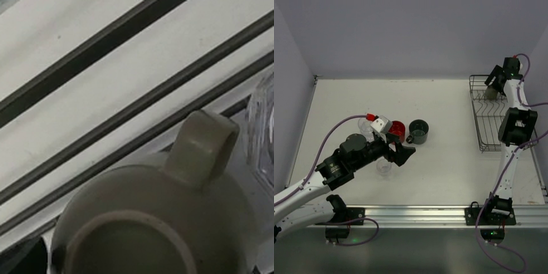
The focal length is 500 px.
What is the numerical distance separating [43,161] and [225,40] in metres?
0.099

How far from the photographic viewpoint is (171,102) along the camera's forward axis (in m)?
0.213

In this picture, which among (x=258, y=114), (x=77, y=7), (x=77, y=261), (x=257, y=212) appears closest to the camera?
(x=258, y=114)

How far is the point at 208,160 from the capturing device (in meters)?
0.139

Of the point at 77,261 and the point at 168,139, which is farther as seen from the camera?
the point at 168,139

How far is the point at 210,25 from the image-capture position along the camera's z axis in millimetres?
208

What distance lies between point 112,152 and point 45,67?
50 mm

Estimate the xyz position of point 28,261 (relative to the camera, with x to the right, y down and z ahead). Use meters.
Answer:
(-0.028, 0.032, 0.126)

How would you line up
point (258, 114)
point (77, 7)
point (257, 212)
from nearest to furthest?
point (258, 114) → point (257, 212) → point (77, 7)

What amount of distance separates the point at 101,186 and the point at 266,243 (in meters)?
0.089

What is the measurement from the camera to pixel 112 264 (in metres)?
0.139

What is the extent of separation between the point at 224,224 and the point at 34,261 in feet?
0.181

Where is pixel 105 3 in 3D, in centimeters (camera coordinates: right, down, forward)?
(-1.4, -5.8, 22.0)

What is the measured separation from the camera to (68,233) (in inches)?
5.73

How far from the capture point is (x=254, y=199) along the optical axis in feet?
0.662

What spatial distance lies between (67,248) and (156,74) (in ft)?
0.316

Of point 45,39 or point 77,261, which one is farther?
point 45,39

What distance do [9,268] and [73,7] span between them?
0.142 metres

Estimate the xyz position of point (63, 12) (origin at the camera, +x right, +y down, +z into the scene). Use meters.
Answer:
(-0.032, -0.055, 0.226)

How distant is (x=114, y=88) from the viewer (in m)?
0.220

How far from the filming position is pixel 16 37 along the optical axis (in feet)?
0.761

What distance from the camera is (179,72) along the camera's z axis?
0.206 metres
